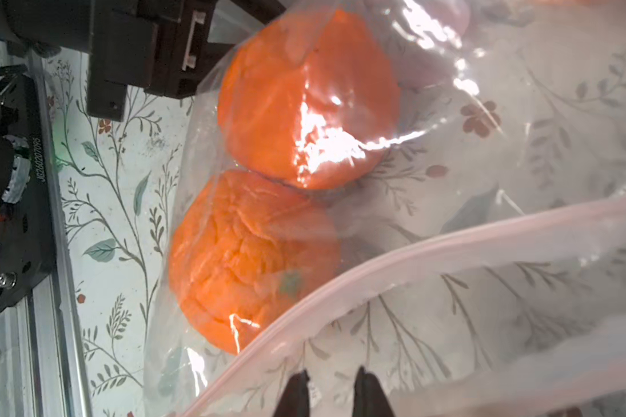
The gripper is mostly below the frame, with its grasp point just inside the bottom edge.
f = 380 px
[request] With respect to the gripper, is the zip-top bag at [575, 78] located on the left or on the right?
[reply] right
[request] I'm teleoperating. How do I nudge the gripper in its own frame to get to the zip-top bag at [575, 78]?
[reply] 3.8 inches to the right / 2.0 inches up / 3.7 inches forward
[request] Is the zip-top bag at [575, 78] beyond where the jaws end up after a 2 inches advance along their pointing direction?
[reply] yes
